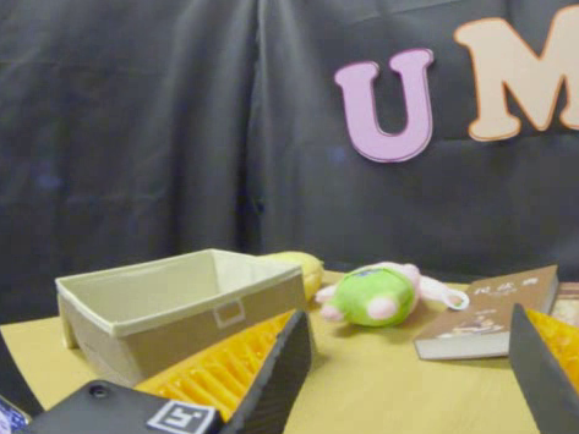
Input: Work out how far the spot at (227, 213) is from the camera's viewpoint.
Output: The spot at (227, 213) sits about 1.308 m away.
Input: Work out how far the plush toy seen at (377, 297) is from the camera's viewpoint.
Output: The plush toy seen at (377, 297) sits about 0.576 m away.
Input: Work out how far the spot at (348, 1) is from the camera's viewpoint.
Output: The spot at (348, 1) sits about 1.065 m away.
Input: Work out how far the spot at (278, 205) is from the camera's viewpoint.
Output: The spot at (278, 205) sits about 1.318 m away.
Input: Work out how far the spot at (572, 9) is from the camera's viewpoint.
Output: The spot at (572, 9) sits about 0.611 m away.
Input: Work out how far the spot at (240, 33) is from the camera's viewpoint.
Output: The spot at (240, 33) sits about 1.303 m away.
